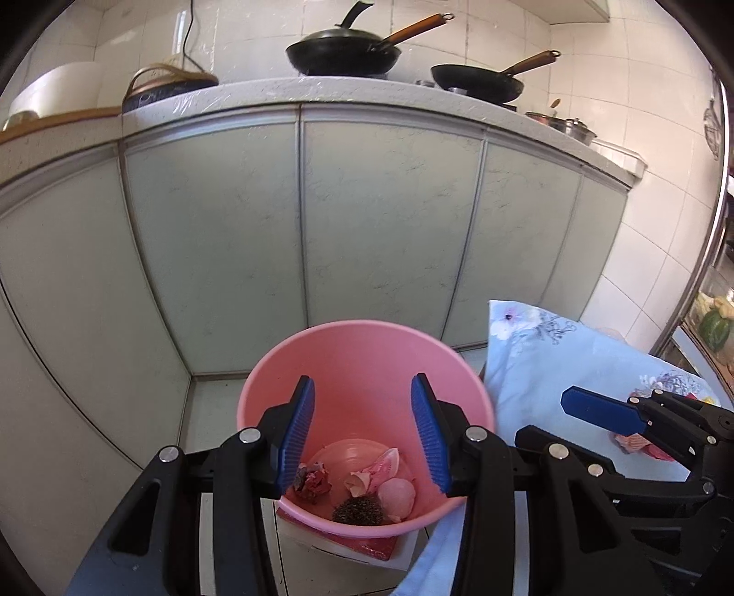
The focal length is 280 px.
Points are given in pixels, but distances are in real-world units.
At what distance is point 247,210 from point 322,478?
1.583 feet

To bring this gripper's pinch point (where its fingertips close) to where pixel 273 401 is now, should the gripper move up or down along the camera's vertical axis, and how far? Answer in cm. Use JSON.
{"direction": "down", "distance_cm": 5.4}

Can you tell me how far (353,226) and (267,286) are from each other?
0.233m

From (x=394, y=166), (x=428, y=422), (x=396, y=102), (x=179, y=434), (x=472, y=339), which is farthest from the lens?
(x=472, y=339)

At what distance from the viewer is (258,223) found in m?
0.517

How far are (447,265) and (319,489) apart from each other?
57.2cm

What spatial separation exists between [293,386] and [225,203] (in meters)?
0.392

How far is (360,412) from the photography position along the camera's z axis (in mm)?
377

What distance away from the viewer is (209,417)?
653 mm

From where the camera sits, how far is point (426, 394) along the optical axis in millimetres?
103

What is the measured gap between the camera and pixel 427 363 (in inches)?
11.88

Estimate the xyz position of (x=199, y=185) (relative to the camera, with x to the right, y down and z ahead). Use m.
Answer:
(-0.317, -0.241, 0.434)

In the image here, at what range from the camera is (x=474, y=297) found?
77.4cm

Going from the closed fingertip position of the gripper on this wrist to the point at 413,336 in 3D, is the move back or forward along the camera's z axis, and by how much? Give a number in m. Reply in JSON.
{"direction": "forward", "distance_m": 0.173}

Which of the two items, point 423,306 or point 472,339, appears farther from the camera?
point 472,339

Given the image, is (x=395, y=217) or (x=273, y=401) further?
(x=395, y=217)

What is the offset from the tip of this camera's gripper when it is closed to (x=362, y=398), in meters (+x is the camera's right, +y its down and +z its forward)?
(-0.004, 0.079, 0.231)

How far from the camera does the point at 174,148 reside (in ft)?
1.224

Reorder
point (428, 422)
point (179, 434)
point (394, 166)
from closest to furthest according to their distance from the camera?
point (428, 422), point (394, 166), point (179, 434)

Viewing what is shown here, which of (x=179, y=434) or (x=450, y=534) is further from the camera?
(x=179, y=434)

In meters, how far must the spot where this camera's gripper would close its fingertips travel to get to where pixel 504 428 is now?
0.166

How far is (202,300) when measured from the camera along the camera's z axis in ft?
1.914

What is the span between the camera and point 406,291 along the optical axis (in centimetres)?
70.5

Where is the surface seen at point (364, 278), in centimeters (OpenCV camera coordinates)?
(-0.3, -7.8, 65.3)

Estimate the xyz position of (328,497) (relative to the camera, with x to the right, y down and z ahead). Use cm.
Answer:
(-5.2, 26.2, 33.7)

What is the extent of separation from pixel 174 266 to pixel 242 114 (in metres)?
0.348

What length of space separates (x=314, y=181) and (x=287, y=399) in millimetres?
400
